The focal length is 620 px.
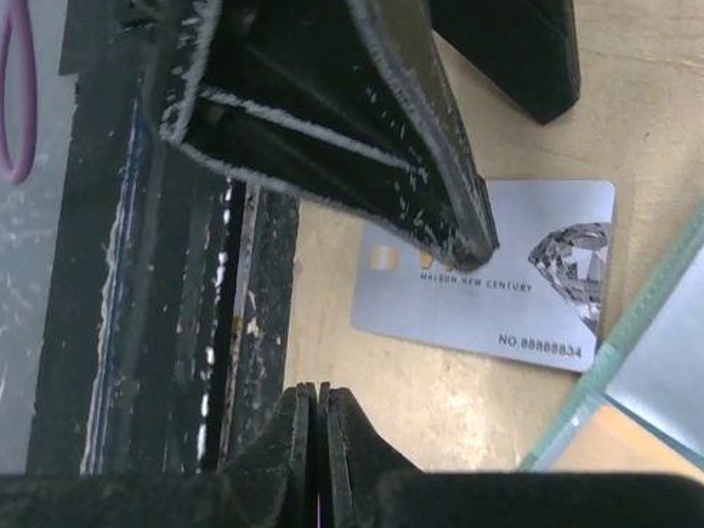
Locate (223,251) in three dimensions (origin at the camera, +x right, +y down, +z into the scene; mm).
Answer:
(-54, -5, 258)

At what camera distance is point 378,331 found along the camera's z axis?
0.721 feet

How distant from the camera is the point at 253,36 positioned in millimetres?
127

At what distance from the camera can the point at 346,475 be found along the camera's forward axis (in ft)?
0.278

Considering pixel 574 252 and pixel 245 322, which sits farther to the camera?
pixel 245 322

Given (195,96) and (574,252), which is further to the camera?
(574,252)

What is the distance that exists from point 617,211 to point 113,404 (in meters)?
0.223

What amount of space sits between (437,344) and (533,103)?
0.082 metres

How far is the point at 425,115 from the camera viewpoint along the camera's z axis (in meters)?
0.121

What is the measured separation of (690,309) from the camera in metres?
0.152

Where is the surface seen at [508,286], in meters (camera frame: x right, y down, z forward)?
(0.049, 0.007, 0.197)

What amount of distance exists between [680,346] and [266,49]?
0.122m

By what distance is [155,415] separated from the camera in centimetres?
26.6

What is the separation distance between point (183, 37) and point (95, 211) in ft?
0.672

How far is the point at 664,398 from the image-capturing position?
162 millimetres

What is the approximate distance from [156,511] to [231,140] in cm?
12.0

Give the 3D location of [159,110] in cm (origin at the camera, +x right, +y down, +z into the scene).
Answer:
(-4.2, -3.3, 13.4)

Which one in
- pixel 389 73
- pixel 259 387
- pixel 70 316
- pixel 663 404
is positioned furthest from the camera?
pixel 70 316

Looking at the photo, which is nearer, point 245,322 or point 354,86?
point 354,86

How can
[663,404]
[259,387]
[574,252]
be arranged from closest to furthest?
[663,404] → [574,252] → [259,387]

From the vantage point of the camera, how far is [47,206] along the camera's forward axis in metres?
0.317

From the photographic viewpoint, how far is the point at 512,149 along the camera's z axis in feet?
0.666
